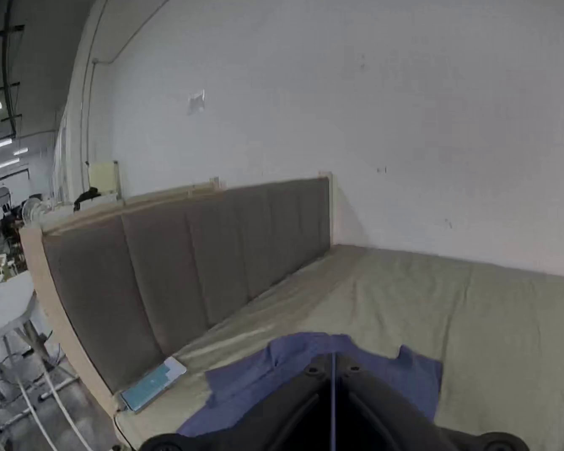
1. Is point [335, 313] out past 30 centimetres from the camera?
Yes
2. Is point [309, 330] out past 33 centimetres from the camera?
Yes
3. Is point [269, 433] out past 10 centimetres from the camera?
No
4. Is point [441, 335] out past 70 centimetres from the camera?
No
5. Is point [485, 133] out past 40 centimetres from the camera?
Yes
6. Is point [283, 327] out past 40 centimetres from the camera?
Yes
